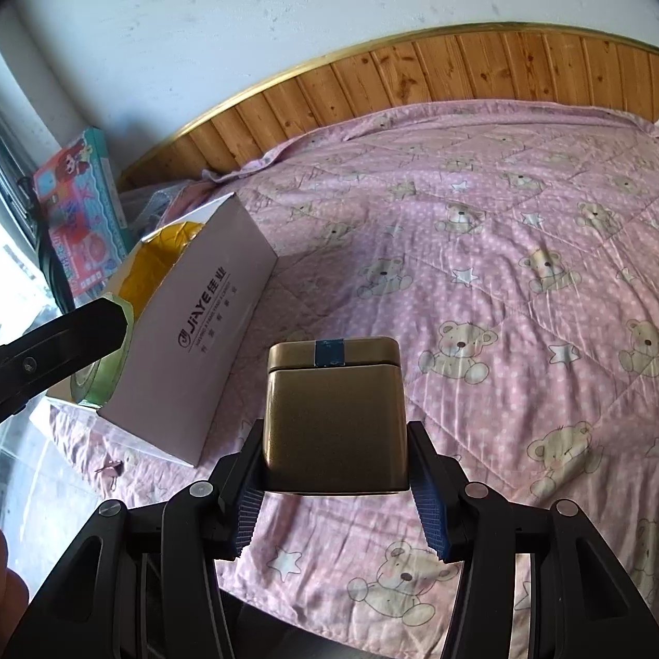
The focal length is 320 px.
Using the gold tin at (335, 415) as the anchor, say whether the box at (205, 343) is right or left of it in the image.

left

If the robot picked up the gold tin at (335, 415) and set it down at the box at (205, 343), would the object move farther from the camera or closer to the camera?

farther

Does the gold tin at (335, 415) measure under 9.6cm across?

yep

